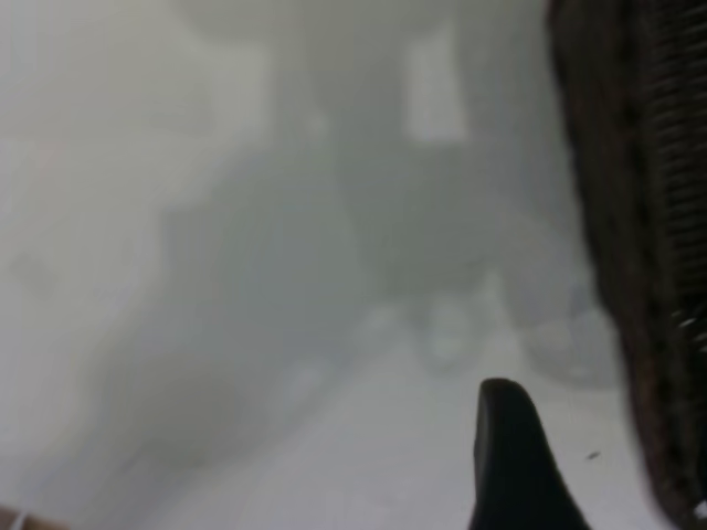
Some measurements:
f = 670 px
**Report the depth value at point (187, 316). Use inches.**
10.5 in

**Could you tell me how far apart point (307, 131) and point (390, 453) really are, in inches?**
5.5 in

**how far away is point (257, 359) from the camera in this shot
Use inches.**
10.8 in

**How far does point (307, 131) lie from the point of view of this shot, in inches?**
10.0 in

